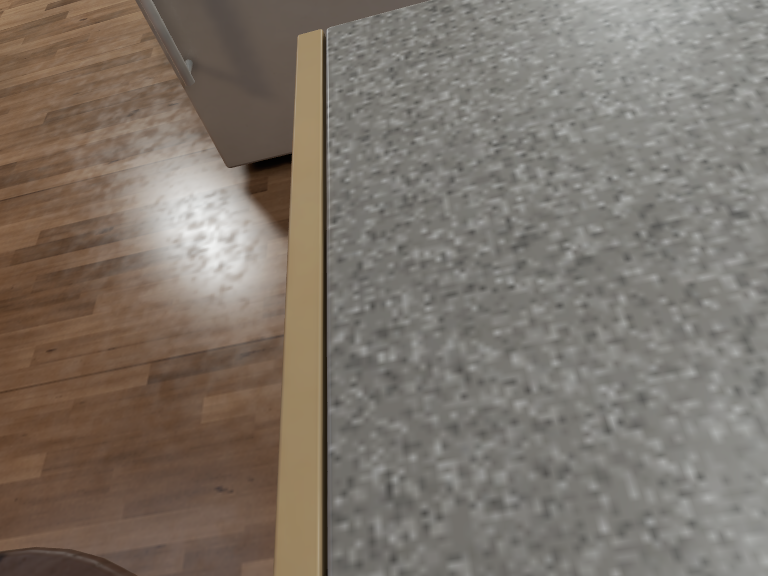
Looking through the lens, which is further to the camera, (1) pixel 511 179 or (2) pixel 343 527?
(1) pixel 511 179

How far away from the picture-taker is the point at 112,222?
1901 mm

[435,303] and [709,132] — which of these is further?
[709,132]

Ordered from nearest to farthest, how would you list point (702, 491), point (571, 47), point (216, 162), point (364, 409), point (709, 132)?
point (702, 491) → point (364, 409) → point (709, 132) → point (571, 47) → point (216, 162)

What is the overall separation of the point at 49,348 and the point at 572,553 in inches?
65.46

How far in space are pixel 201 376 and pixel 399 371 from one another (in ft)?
4.24

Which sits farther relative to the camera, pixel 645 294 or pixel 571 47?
pixel 571 47

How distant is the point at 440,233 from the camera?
309mm

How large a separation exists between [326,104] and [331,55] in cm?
4.5

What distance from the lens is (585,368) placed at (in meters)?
0.25

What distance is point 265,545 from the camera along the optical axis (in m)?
1.23

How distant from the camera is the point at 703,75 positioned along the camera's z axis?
0.33 metres

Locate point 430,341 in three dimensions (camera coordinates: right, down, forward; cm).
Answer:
(1.8, 2.0, 27.5)

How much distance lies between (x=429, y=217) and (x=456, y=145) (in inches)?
1.83

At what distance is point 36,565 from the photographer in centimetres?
45.5

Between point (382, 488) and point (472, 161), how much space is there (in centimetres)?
15.9

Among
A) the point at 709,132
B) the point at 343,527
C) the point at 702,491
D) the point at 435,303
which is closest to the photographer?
the point at 702,491

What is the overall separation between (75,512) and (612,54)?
1.33m

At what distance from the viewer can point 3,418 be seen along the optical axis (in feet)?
5.12

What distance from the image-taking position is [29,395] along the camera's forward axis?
158.4 centimetres

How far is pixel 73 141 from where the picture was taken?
2.21m

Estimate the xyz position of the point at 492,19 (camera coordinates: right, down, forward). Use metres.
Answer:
(0.060, -0.148, 0.402)

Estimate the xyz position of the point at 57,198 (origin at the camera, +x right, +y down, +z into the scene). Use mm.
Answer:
(-910, -249, 2035)
